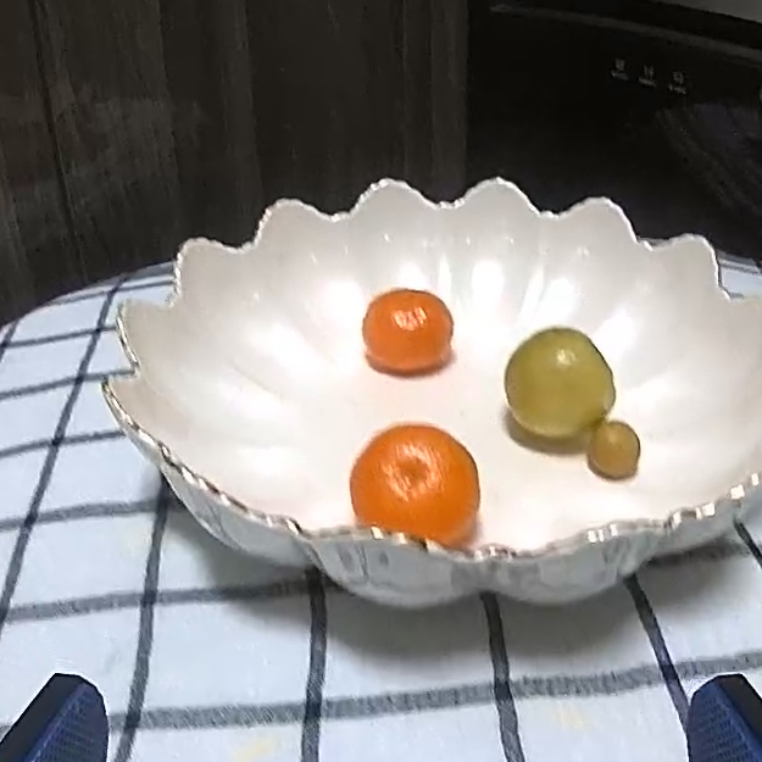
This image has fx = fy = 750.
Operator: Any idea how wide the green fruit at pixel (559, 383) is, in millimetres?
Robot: about 44 mm
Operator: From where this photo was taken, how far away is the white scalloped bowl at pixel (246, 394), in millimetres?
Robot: about 345 mm
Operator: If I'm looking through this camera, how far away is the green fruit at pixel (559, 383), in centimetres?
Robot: about 30.0 cm
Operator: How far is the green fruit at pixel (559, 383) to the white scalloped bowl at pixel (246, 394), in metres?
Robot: about 0.144 m
